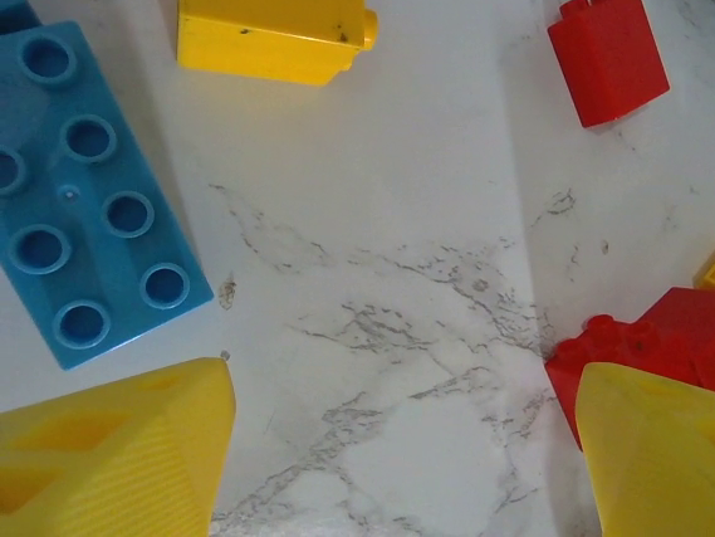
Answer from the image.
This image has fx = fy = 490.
If the gripper must move away from the blue plastic brick at (102, 267), should it shift right or left in this view? Right.
Is it true or false that the yellow lego at (272, 8) lies on the side of the blue plastic brick at (102, 267) opposite the left? True.
